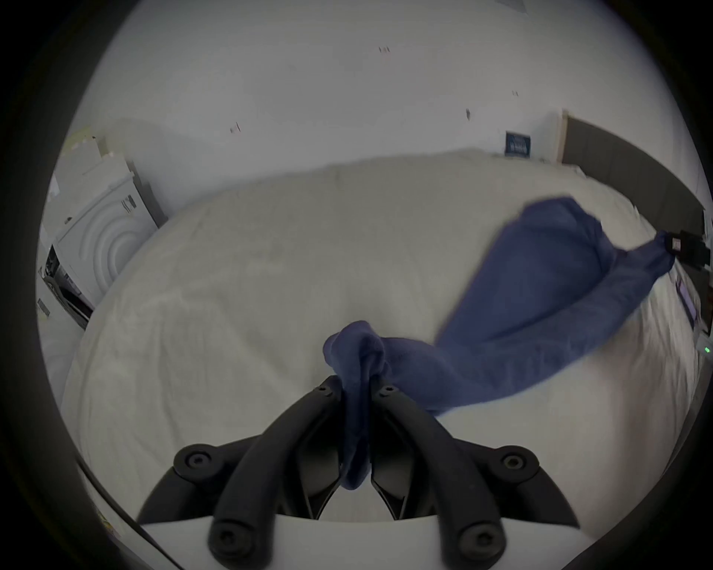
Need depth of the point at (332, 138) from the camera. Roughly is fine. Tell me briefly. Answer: The point at (332, 138) sits about 71 cm away.
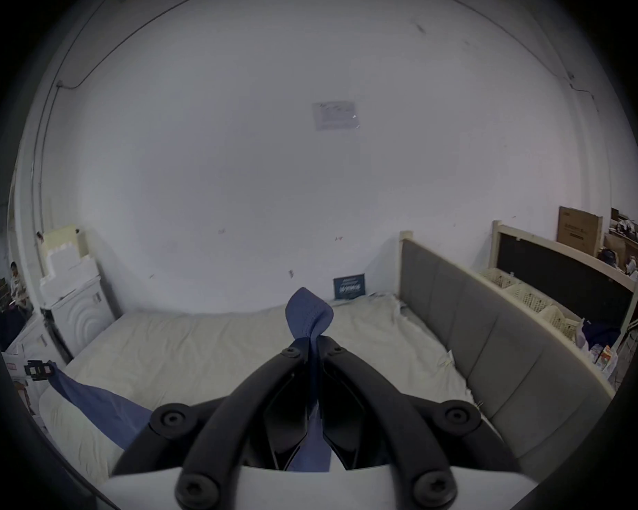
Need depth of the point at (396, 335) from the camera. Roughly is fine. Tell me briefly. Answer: The point at (396, 335) sits about 69 cm away.
